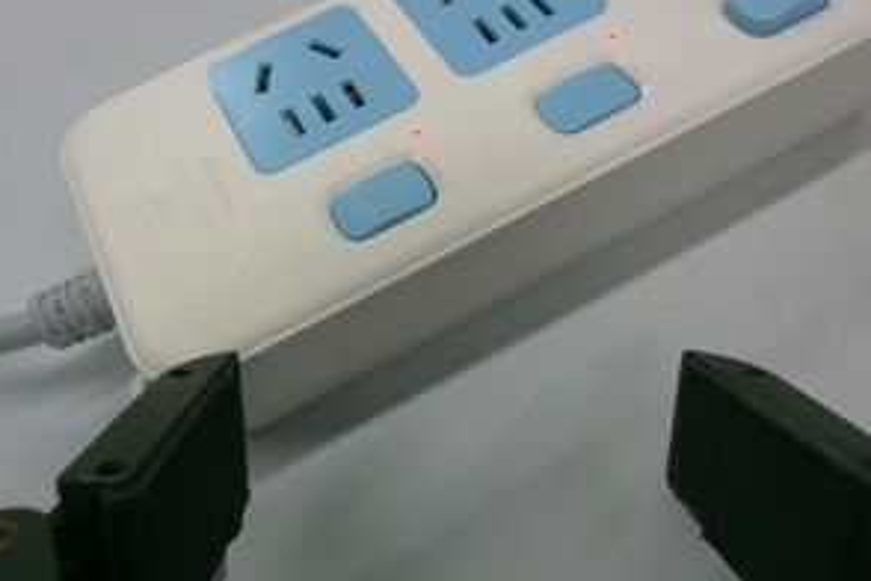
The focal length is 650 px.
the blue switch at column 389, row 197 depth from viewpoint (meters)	0.114
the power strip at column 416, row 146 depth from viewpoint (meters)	0.118
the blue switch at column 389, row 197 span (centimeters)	1.8
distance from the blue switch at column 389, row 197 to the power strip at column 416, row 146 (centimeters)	1.2
